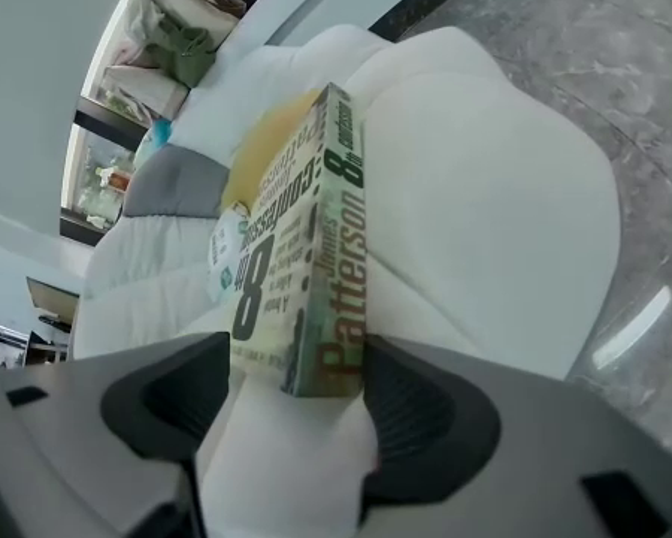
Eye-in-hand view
I want the one farther from the camera, the spot at pixel (148, 90) or the spot at pixel (109, 311).

The spot at pixel (148, 90).

Report the depth value at the spot at pixel (294, 168).

~18.3 cm.

What's the camera's distance to the book?

~12.0 cm.

